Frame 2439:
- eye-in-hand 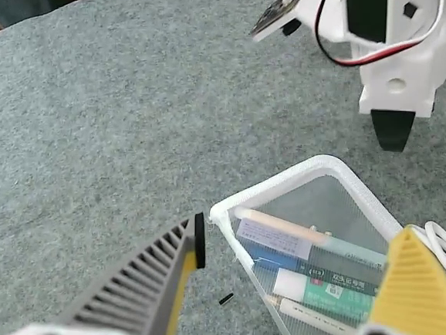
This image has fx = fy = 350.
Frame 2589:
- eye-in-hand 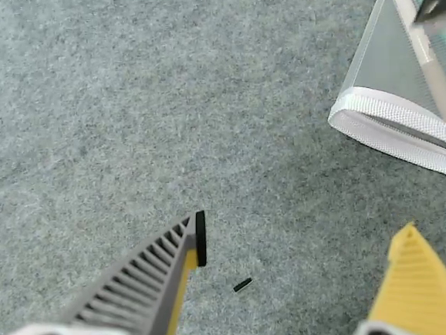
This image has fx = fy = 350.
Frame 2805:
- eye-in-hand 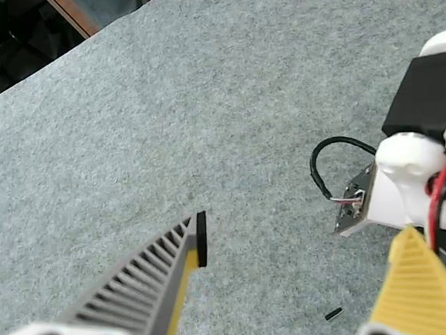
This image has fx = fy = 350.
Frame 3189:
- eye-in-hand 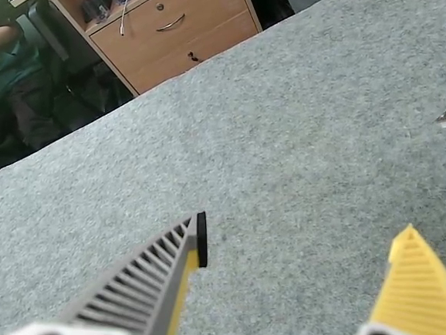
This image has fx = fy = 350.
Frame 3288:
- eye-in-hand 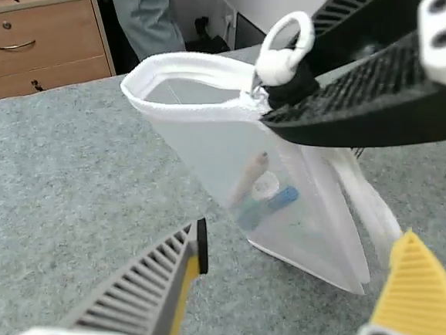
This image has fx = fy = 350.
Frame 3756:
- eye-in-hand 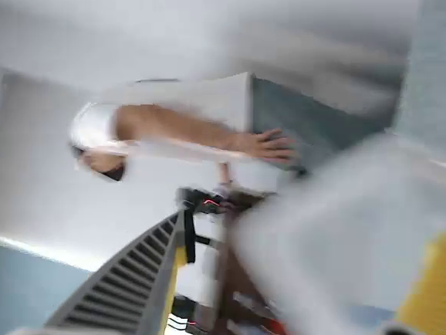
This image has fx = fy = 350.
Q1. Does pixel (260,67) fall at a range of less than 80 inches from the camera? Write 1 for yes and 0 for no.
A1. 1

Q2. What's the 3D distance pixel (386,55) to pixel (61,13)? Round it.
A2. about 45 inches

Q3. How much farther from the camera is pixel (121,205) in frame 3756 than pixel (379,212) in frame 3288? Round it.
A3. 51 inches

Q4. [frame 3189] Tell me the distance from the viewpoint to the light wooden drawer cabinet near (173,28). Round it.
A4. about 47 inches

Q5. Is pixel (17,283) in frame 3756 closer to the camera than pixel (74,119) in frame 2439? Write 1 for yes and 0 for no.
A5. 0

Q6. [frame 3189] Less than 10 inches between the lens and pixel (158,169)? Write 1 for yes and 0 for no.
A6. 0

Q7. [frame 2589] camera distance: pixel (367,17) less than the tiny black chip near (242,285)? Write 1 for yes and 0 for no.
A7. 0

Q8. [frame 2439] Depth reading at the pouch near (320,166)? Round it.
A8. about 13 inches

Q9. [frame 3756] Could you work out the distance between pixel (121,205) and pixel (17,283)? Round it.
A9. about 56 inches

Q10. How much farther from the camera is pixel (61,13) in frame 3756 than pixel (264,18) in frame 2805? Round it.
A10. 35 inches

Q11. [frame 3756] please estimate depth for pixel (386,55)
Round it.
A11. about 45 inches

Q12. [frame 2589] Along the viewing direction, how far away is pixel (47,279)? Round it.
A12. about 10 inches

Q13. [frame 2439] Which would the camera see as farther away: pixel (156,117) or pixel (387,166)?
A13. pixel (156,117)

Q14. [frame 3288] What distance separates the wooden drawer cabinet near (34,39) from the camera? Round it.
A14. about 43 inches

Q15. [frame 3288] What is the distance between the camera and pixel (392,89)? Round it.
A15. about 4 inches

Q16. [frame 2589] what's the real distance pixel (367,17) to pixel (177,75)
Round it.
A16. about 6 inches

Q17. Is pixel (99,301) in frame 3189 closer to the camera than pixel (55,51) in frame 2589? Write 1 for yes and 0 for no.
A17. 1

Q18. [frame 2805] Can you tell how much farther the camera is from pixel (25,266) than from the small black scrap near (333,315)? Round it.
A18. about 5 inches

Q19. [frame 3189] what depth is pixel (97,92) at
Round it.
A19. about 74 inches

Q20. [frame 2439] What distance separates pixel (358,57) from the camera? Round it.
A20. about 7 inches

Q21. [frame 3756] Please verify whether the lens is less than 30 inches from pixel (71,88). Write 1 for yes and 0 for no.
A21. 0

